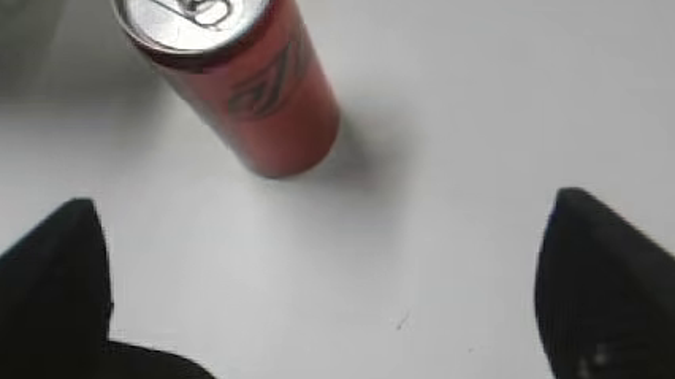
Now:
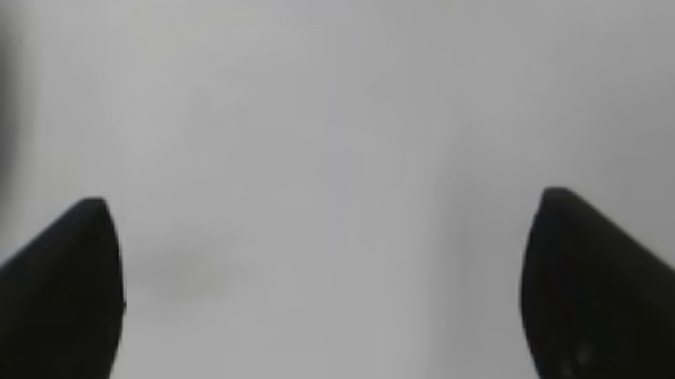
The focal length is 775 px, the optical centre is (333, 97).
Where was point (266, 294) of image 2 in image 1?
[446, 157]
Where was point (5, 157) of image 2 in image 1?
hidden
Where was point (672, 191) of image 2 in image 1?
out of view
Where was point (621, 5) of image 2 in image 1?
out of view
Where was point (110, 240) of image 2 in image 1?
on the gripper
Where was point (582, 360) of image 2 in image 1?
on the gripper
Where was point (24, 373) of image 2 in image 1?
on the gripper
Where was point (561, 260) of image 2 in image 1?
on the gripper
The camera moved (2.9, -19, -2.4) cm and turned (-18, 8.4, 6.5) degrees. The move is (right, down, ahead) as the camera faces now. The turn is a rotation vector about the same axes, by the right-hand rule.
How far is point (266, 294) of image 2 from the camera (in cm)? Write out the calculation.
Same point in image 1: (446, 157)
Lens distortion: small
Corrected for the turn = (446, 157) rotated by (18, -8.4, -6.5) degrees = (324, -96)
Shift in y = -96 - 294 = -390 px
Pixels from centre = -96 - 97 = -193 px
Depth = (focal length * move down - pixels from centre * move ahead) / shift = (775 * (-19) - (-193) * (-2.4)) / (-390) = (-14725 - 463.2) / (-390) = -15188.2 / (-390) = 38.9 cm
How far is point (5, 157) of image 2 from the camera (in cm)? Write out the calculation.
Same point in image 1: hidden, so can't triangulate
Depth by eye ≈ 40.0 cm
